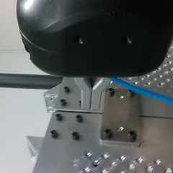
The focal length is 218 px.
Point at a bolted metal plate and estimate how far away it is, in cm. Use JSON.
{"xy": [121, 115], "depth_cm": 30.5}
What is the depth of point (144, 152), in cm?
26.5
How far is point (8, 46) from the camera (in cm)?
171.6
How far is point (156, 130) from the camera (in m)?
0.287
